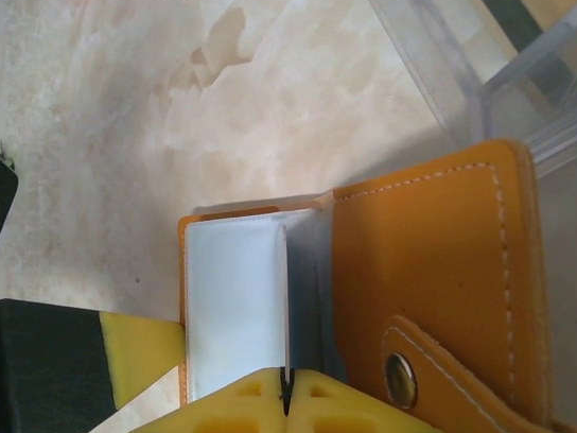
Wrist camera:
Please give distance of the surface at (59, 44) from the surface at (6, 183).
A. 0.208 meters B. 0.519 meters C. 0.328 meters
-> A
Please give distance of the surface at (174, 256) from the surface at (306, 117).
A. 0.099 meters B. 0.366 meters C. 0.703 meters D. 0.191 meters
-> A
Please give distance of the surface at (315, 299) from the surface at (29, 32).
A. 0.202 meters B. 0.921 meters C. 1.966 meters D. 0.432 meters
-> D
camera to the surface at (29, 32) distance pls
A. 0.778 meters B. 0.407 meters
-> B
